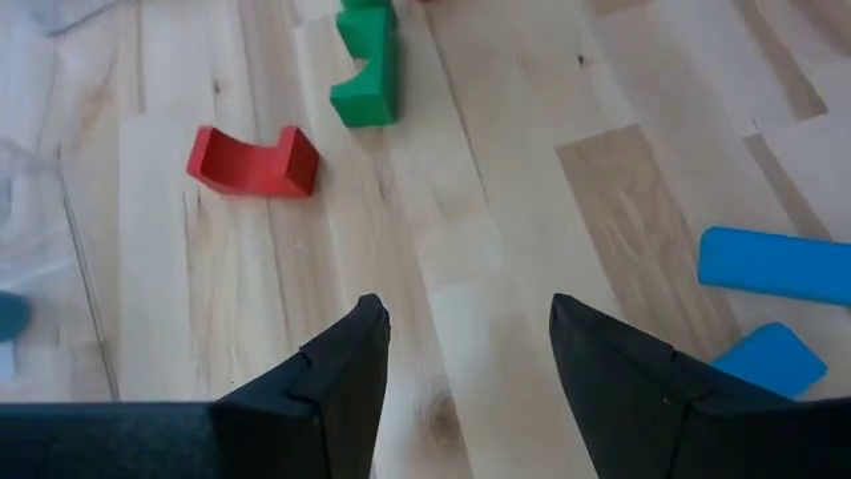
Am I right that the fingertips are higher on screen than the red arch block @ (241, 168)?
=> no
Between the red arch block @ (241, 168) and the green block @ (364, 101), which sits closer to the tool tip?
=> the green block
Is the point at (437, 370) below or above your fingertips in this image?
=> below
